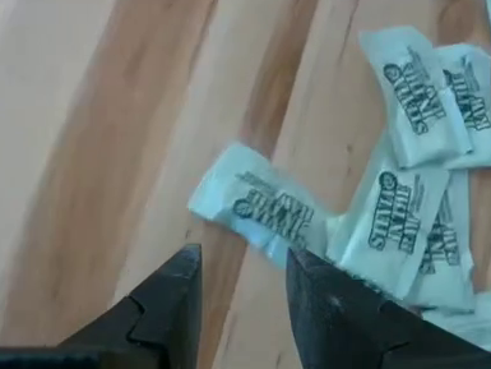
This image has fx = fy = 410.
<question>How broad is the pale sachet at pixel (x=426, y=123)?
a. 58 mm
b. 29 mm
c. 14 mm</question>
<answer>b. 29 mm</answer>
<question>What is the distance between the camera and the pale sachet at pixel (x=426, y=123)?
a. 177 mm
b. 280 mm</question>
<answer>a. 177 mm</answer>
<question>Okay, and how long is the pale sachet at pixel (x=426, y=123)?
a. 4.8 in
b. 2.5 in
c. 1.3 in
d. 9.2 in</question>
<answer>b. 2.5 in</answer>
